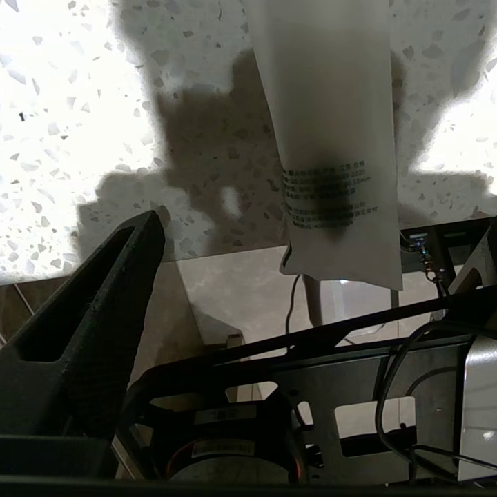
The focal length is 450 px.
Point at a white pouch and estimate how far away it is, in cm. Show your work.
Position in the image: (319, 39)
Endpoints: (278, 146), (393, 141)
Size in pixels = √((393 - 278)² + (146 - 141)²) = 115 px
True size ≈ 2.9 cm
Distance = focal length · true size / size in pixels = 450 · 2.9 / 115 = 11.3 cm
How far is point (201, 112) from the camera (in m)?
0.12
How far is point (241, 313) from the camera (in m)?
1.40
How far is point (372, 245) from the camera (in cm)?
12.0
